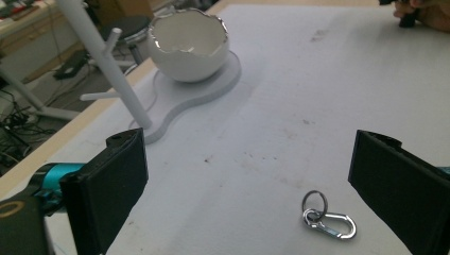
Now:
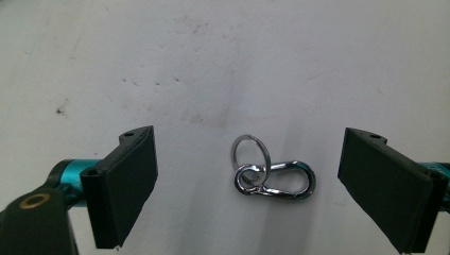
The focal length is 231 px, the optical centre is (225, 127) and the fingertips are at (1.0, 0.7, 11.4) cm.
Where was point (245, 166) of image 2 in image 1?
[310, 209]
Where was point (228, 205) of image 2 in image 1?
[296, 234]
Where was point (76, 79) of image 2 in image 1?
[219, 147]
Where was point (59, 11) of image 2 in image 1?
[218, 115]
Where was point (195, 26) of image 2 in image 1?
[290, 134]
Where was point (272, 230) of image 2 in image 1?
out of view
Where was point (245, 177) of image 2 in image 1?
[309, 217]
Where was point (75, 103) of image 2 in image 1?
[216, 158]
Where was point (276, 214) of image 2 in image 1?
[329, 247]
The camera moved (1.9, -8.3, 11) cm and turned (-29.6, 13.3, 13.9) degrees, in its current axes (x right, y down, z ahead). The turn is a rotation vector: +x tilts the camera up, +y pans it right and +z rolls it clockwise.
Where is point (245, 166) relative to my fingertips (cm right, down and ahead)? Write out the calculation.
In image 1: (310, 209)
Lens distortion: small
With the camera's turn undone = (310, 209) rotated by (29.6, -13.3, -13.9) degrees = (253, 71)
Shift in y = 71 - 166 = -95 px
Pixels from centre = 71 - 127 = -56 px
Depth = (focal length * move down - pixels from centre * move ahead) / shift = (231 * (-8.3) - (-56) * 11) / (-95) = (-1917.3 - (-616)) / (-95) = -1301.3 / (-95) = 13.7 cm
Right of the camera = (x - centre x) * depth / focal length = (245 - 225) * 13.7 / 231 = 1.2 cm
Down from the camera = (y - centre y) * depth / focal length = (166 - 127) * 13.7 / 231 = 2.3 cm
Offset = (right, down, depth) - fingertips = (1.2, 2.3, 13.7) - (1.0, 0.7, 11.4) = (0.2, 1.6, 2.3) cm
Between the fingers? no
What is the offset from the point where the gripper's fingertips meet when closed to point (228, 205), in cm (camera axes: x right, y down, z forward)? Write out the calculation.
In image 1: (296, 234)
Lens distortion: small
With the camera's turn undone = (296, 234) rotated by (29.6, -13.3, -13.9) degrees = (244, 95)
Shift in y = 95 - 205 = -110 px
Pixels from centre = 95 - 127 = -32 px
Depth = (focal length * move down - pixels from centre * move ahead) / shift = (231 * (-8.3) - (-32) * 11) / (-110) = (-1917.3 - (-352)) / (-110) = -1565.3 / (-110) = 14.2 cm
Right of the camera = (x - centre x) * depth / focal length = (228 - 225) * 14.2 / 231 = 0.2 cm
Down from the camera = (y - centre y) * depth / focal length = (205 - 127) * 14.2 / 231 = 4.8 cm
Offset = (right, down, depth) - fingertips = (0.2, 4.8, 14.2) - (1.0, 0.7, 11.4) = (-0.8, 4.1, 2.8) cm
Between the fingers? no
